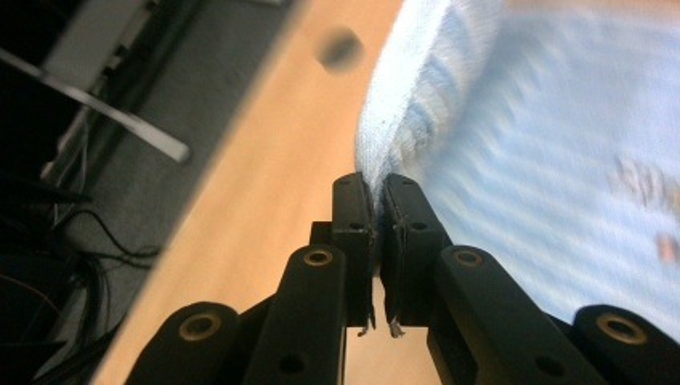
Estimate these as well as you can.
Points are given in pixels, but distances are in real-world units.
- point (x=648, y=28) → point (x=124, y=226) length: 173.7 cm
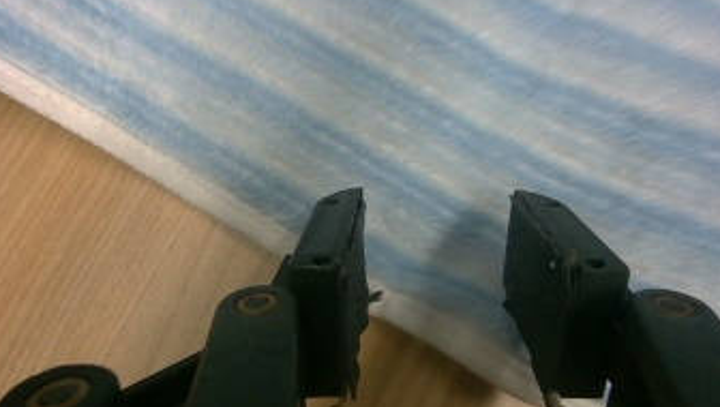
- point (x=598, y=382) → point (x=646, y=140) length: 7.5 cm
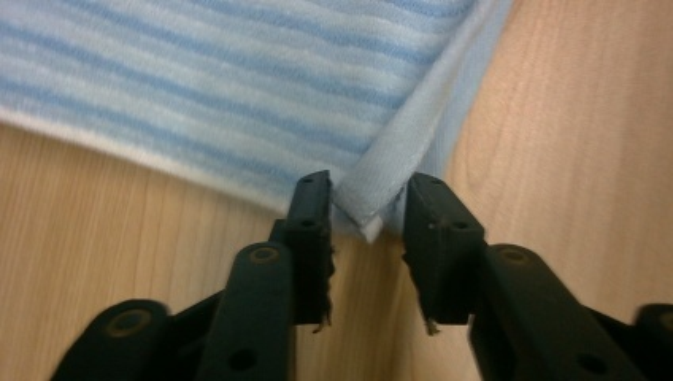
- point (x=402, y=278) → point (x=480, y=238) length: 6.1 cm
